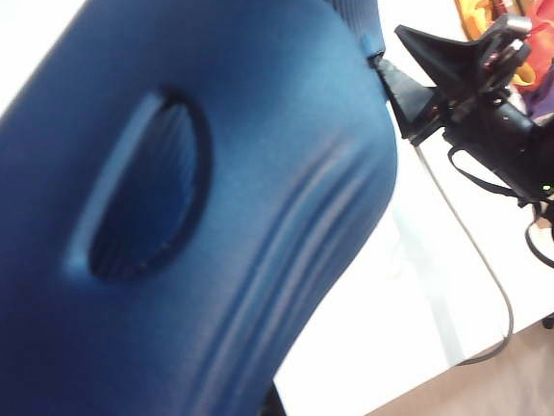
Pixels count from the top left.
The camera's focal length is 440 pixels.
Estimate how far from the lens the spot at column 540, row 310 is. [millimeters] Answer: about 710 mm
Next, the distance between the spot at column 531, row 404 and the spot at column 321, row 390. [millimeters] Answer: about 2729 mm
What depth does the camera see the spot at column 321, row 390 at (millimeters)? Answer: about 345 mm
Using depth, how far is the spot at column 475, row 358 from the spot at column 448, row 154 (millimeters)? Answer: about 284 mm
